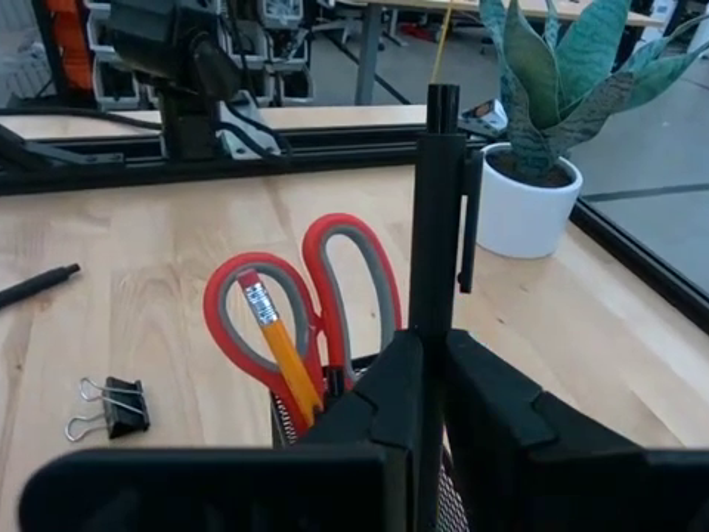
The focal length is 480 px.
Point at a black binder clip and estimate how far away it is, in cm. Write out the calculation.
Location: (124, 414)
Opposite edges: (107, 379), (107, 429)
Size in the image = 429 − 379 = 50 px
Real size ≈ 2.8 cm
Distance from the camera = focal length × real size ÷ size in the image = 480 × 2.8 ÷ 50 = 26.9 cm
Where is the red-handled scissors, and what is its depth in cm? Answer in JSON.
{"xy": [336, 223], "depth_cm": 18.0}
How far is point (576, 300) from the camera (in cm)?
41.1
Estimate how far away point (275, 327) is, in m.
0.163
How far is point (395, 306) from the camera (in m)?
0.195
